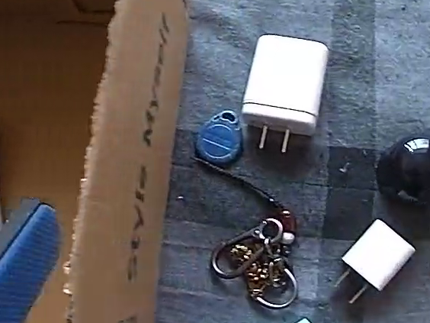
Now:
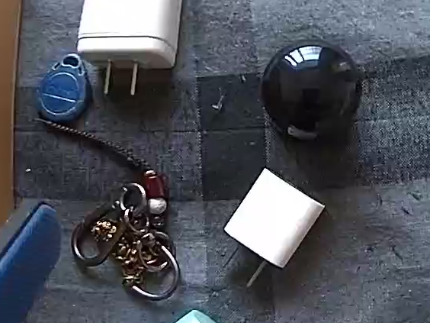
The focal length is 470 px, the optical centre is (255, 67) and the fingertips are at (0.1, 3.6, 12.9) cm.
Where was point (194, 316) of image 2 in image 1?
out of view
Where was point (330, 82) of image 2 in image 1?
out of view
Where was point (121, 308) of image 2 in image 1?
[242, 313]
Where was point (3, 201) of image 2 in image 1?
[161, 220]
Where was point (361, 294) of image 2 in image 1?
[425, 318]
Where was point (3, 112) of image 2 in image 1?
[168, 149]
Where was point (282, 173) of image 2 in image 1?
[389, 224]
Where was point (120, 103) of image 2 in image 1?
[265, 156]
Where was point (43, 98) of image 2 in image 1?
[203, 143]
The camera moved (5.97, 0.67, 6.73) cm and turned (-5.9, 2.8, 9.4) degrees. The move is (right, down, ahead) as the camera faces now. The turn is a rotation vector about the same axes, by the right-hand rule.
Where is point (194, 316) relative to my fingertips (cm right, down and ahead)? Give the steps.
Match in image 1: out of view, so can't triangulate
Estimated depth ~ 16.3 cm
Right of the camera ~ -2.4 cm
Down from the camera ~ 9.7 cm
From the fingertips = (right, down, depth) - fingertips = (-2.4, 9.7, 16.3) - (0.1, 3.6, 12.9) = (-2.5, 6.1, 3.4) cm
Is that point where the fingertips would close? no
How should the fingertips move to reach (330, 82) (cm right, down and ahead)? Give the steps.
Match in image 1: out of view, so can't triangulate
Estimated depth ~ 16.4 cm
Right of the camera = (x - centre x) * depth / focal length = (330 - 255) * 16.4 / 470 = 2.6 cm
Down from the camera = (y - centre y) * depth / focal length = (82 - 67) * 16.4 / 470 = 0.5 cm
From the fingertips = (right, down, depth) - fingertips = (2.6, 0.5, 16.4) - (0.1, 3.6, 12.9) = (2.5, -3.1, 3.5) cm
Is that point where the fingertips would close? no
